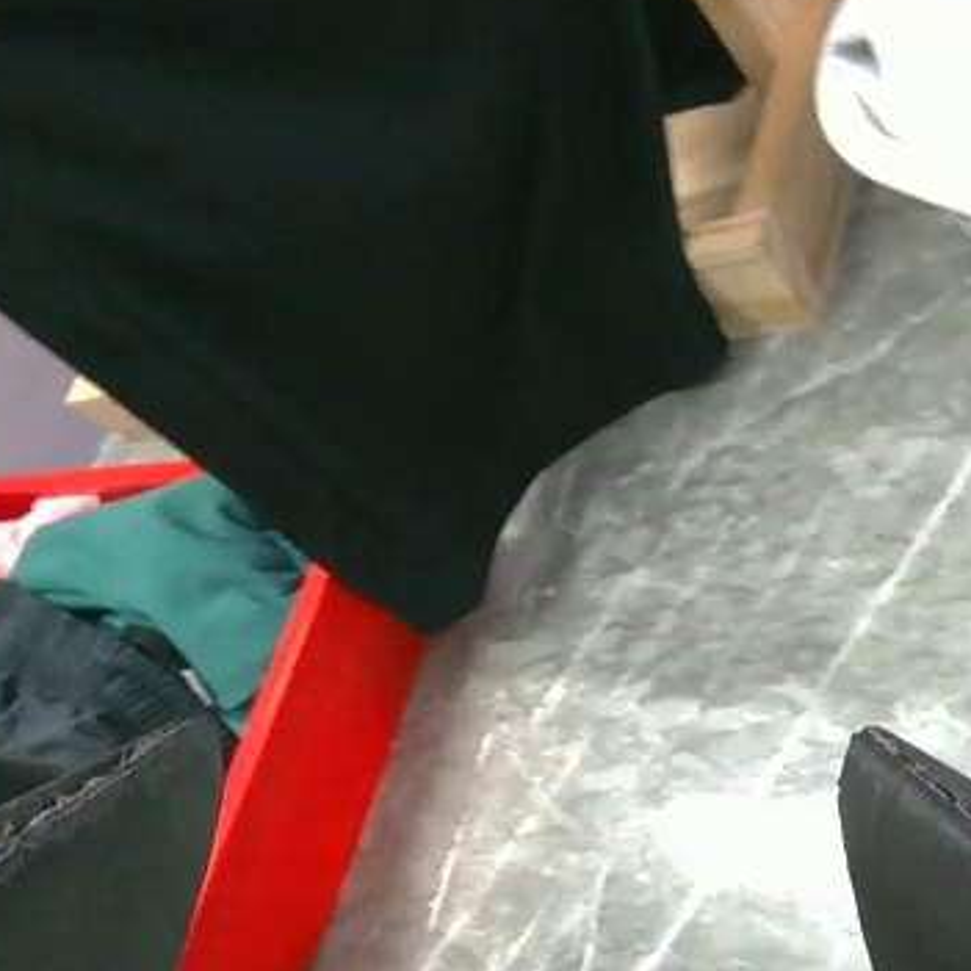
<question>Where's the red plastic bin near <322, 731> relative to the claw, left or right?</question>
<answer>Left, that's it.</answer>
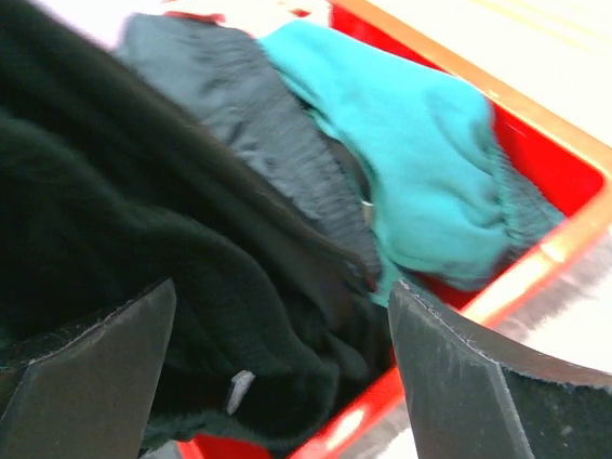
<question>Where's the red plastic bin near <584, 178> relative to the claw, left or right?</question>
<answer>Right, that's it.</answer>
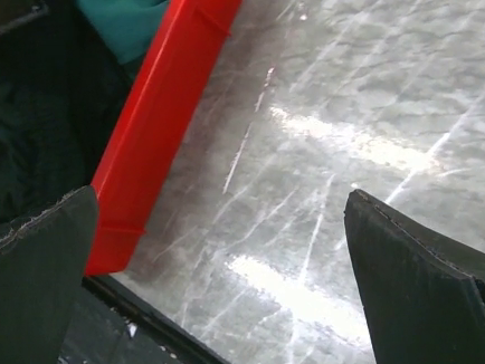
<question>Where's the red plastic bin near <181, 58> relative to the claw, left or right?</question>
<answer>Left, that's it.</answer>
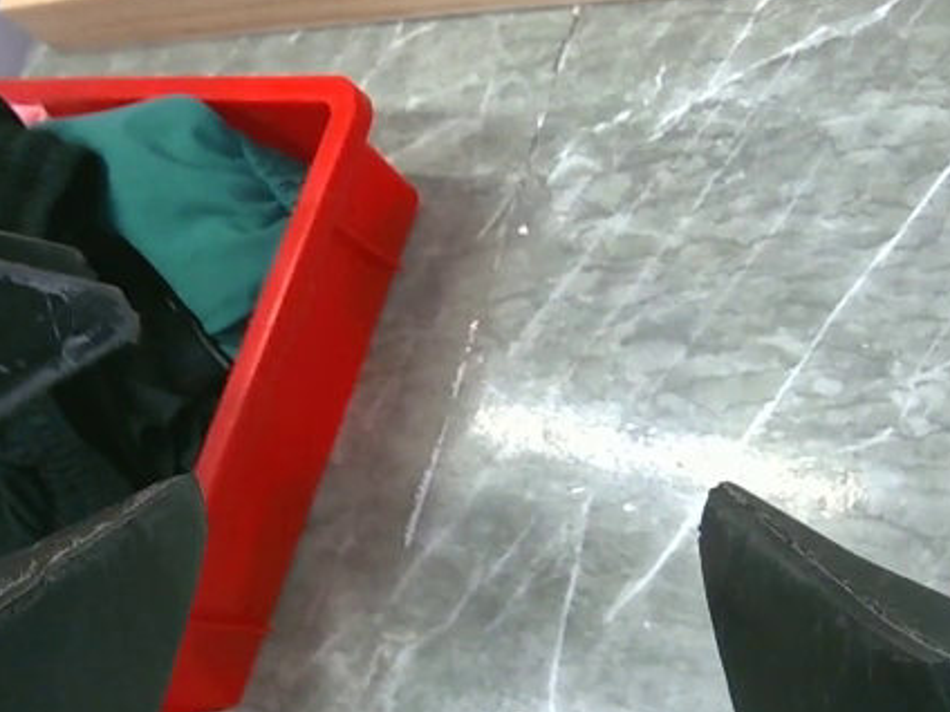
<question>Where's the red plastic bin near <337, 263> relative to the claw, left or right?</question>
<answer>Left, that's it.</answer>
